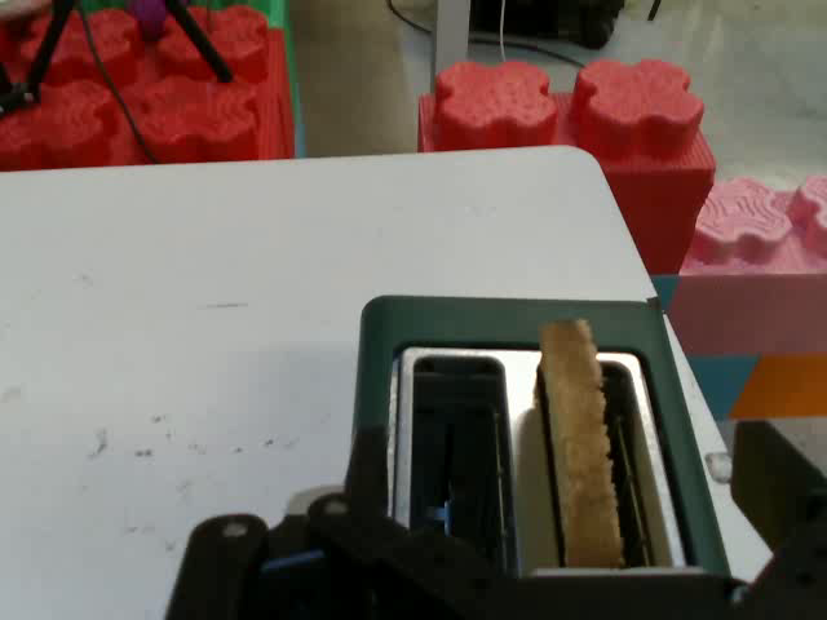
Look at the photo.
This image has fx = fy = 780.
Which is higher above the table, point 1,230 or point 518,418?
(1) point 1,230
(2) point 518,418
(2) point 518,418
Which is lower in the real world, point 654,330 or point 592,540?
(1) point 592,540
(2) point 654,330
(2) point 654,330
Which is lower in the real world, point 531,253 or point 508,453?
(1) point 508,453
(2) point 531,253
(2) point 531,253
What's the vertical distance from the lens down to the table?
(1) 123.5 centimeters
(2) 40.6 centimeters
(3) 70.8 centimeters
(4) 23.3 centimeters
(2) 40.6 centimeters
